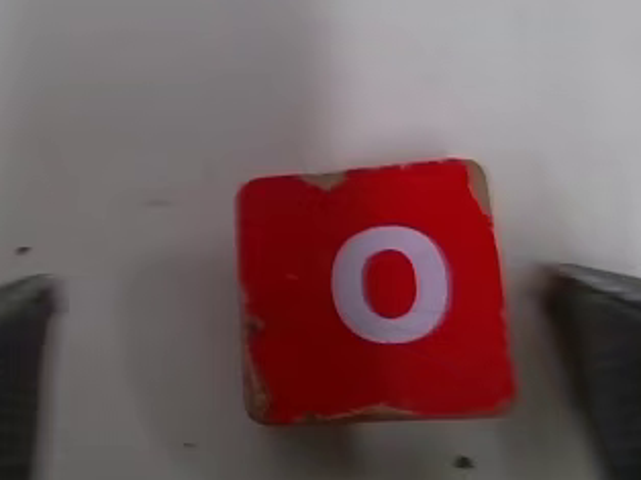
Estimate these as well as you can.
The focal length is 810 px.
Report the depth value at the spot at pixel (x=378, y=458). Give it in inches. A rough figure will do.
Its depth is about 4 inches.
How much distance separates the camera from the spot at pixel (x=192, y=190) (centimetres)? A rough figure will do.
Its depth is about 11 centimetres.
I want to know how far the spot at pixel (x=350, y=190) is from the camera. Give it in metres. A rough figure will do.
Approximately 0.10 metres.
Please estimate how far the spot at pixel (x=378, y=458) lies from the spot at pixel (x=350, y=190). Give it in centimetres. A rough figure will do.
Somewhere around 3 centimetres.
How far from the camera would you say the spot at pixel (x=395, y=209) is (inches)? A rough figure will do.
It's about 4 inches away.
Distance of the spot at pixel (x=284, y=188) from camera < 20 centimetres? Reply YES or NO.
YES
